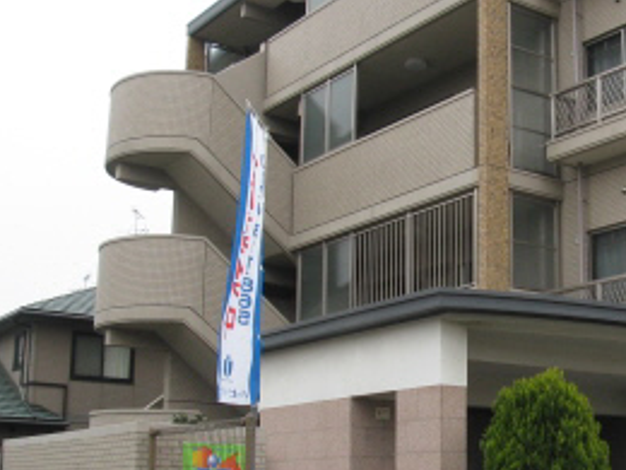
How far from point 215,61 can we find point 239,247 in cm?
1724

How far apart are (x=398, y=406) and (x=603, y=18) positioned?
7.92m

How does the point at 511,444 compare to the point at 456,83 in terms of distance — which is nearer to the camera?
the point at 511,444

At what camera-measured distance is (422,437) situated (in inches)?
502

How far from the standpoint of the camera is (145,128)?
70.1 ft

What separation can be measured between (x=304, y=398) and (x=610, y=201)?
5614 millimetres

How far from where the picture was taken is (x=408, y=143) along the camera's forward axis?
18.8 metres

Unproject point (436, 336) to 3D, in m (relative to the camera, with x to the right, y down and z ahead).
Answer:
(1.38, 1.13, 12.80)

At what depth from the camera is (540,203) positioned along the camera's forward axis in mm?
17682

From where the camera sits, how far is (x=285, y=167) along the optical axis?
22.2 metres

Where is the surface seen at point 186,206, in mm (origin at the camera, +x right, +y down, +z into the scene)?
(-2437, -569, 23310)

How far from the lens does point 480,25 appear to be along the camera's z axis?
691 inches

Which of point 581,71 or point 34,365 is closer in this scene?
point 581,71

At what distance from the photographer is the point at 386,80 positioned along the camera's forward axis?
21199mm

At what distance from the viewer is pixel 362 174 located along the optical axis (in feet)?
65.3

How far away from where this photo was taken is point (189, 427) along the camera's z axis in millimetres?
10832

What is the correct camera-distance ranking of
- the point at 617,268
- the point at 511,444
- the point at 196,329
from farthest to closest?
the point at 196,329 → the point at 617,268 → the point at 511,444

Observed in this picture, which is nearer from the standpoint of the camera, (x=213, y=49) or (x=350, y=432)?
(x=350, y=432)

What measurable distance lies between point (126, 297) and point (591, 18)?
9111 millimetres

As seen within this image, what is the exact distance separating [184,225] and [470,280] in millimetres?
7948

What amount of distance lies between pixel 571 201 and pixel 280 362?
5.25 meters

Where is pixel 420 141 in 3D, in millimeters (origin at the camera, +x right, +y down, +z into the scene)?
(1729, -1519, 18518)

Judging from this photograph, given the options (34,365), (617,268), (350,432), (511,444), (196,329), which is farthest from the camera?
(34,365)
